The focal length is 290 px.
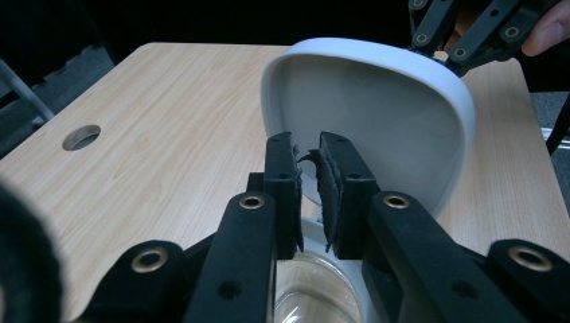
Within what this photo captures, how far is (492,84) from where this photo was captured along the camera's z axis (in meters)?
0.347

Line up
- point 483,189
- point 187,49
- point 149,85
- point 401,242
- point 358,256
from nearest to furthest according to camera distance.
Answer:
point 401,242, point 358,256, point 483,189, point 149,85, point 187,49

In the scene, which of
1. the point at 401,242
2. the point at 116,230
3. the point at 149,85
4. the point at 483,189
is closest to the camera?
the point at 401,242

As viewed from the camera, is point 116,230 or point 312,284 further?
point 116,230

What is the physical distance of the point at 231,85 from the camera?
0.413 metres

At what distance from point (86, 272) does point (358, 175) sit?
0.888 feet

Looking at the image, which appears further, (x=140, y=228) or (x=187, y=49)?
(x=187, y=49)

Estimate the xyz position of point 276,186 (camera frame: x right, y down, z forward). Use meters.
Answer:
(-0.003, 0.007, 0.084)

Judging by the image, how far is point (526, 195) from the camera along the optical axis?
24.6 centimetres

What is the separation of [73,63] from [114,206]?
213.6 cm

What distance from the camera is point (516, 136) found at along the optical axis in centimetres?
28.9

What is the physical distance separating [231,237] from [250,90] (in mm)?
356

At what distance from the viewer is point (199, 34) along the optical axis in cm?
97.8

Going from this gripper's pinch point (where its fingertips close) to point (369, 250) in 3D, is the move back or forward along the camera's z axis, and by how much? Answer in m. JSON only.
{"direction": "back", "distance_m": 0.031}

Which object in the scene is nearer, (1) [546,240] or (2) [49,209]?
(1) [546,240]

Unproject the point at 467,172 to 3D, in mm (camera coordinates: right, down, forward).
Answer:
(169, 10, 269)

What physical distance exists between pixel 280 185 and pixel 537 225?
0.250 m

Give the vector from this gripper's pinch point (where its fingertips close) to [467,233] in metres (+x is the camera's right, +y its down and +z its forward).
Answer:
(0.134, 0.055, 0.118)

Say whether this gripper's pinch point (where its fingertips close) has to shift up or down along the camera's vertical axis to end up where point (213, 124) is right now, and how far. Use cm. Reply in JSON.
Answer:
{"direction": "up", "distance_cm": 4.8}

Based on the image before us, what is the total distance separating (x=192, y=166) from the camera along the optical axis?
318 mm

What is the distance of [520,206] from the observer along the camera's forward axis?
0.786 feet

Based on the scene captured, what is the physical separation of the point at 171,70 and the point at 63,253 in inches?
12.04

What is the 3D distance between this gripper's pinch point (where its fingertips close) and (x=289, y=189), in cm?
3.0

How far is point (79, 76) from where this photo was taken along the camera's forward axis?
179.2cm

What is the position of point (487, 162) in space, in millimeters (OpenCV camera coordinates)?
(191, 0, 274)

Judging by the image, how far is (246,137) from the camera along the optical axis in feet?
1.106

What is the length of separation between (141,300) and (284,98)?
0.403ft
